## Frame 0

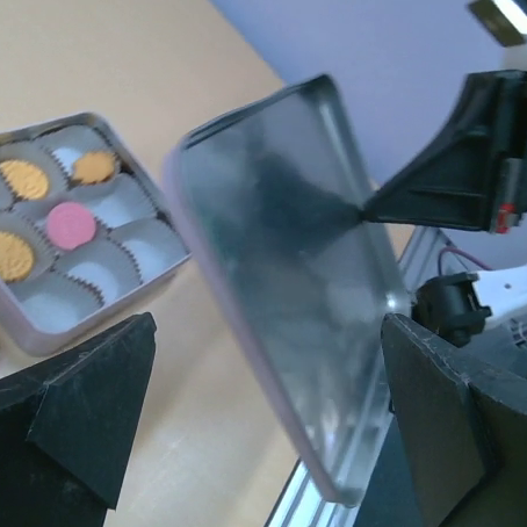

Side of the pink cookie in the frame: left.
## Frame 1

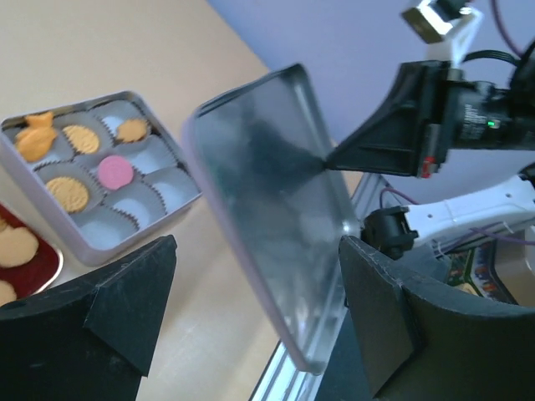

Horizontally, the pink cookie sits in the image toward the left.
